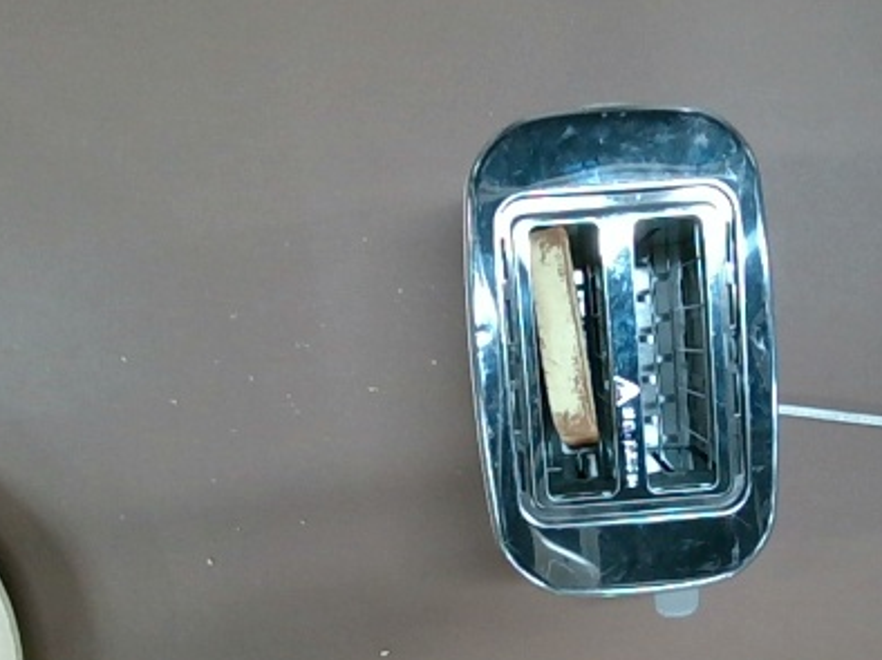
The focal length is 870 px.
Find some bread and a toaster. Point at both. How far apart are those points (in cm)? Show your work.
Bread: pixel (567, 332), depth ≈ 41.7 cm
Toaster: pixel (618, 555), depth ≈ 44.6 cm
Gap across the image ≈ 11.4 cm
Depth gap = 44.6 - 41.7 = 2.9 cm
Total distance = √(gap across the image² + depth gap²) = √(11.4² + 2.9²) = 11.8 cm
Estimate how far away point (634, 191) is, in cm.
42.4
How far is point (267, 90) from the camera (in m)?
0.586
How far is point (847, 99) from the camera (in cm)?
59.0
